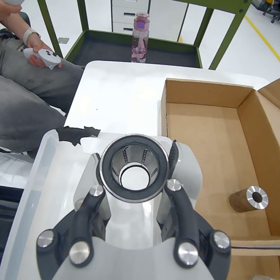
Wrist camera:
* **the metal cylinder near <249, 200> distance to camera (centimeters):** 22.1
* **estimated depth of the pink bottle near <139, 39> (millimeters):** 629
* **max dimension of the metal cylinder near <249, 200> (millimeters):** 61
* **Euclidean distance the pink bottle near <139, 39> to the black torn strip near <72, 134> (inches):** 25.6
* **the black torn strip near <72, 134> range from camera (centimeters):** 21.5
